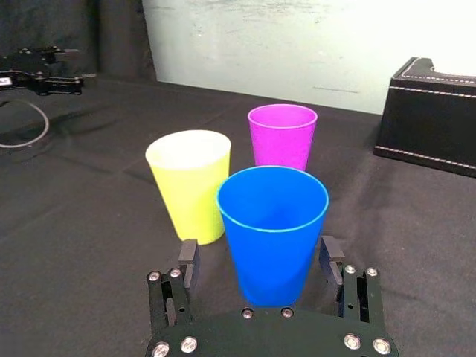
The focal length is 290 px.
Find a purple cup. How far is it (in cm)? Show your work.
Pixel: (281, 143)
Endpoints: (250, 132), (312, 138)
Size in the image = √((312 - 250)² + (138 - 132)²) = 62 px
True size ≈ 5.6 cm
Depth = focal length · true size / size in the image = 290 · 5.6 / 62 = 26.2 cm
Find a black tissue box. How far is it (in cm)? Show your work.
Pixel: (428, 119)
Endpoints: (424, 165), (445, 73)
Size in the image = √((445 - 424)² + (165 - 73)²) = 94 px
True size ≈ 9.9 cm
Depth = focal length · true size / size in the image = 290 · 9.9 / 94 = 30.5 cm
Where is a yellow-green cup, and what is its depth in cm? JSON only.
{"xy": [189, 160], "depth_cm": 24.9}
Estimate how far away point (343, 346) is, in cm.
10.8
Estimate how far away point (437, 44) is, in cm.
59.2
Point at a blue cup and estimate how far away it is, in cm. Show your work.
Pixel: (273, 206)
Endpoints: (263, 165), (299, 296)
Size in the image = √((299 - 263)² + (296 - 165)²) = 136 px
True size ≈ 9.1 cm
Depth = focal length · true size / size in the image = 290 · 9.1 / 136 = 19.4 cm
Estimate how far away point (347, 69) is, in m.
0.714
